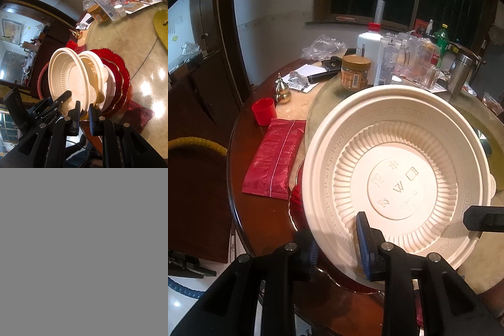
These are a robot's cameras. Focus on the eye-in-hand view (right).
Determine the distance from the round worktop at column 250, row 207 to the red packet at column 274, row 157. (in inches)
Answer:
3.7
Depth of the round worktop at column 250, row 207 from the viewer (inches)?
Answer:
8.9
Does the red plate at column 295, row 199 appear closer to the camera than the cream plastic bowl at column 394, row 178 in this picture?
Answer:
no
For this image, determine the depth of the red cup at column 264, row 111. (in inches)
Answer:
11.8
